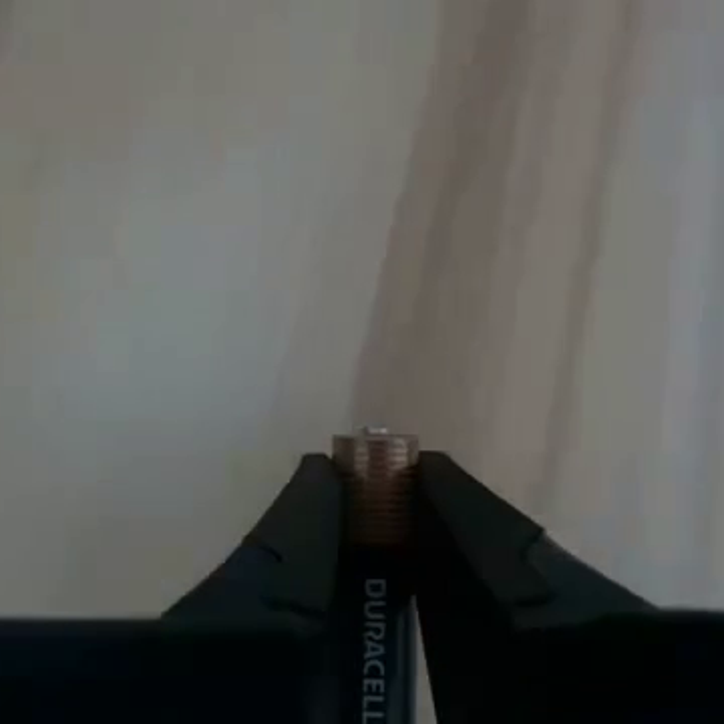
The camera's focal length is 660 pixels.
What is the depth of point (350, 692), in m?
0.09
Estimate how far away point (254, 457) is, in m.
0.15
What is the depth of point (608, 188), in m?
0.17
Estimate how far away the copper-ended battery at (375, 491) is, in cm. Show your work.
Real span ≈ 1.6 cm
Endpoints: (375, 429), (375, 546)
Apparent span = 546 - 429 = 117 px
Distance = focal length · real span / apparent span = 660 · 1.6 / 117 = 9.0 cm
